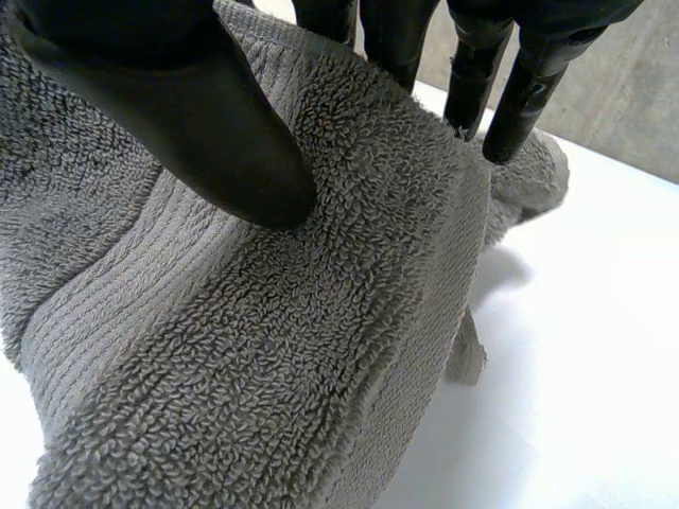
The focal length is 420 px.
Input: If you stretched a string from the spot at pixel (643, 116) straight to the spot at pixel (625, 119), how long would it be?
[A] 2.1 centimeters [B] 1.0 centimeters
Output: [A] 2.1 centimeters
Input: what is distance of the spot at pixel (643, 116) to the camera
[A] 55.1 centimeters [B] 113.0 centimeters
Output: [A] 55.1 centimeters
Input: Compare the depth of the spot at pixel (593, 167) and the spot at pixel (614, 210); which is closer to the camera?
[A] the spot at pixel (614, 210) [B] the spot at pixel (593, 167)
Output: [A] the spot at pixel (614, 210)
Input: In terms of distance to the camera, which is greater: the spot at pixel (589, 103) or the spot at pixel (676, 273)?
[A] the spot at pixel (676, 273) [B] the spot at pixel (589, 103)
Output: [B] the spot at pixel (589, 103)
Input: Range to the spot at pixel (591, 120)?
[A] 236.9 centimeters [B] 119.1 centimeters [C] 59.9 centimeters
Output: [C] 59.9 centimeters
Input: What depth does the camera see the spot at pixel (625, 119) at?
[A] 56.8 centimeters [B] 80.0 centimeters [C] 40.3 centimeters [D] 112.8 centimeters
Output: [A] 56.8 centimeters
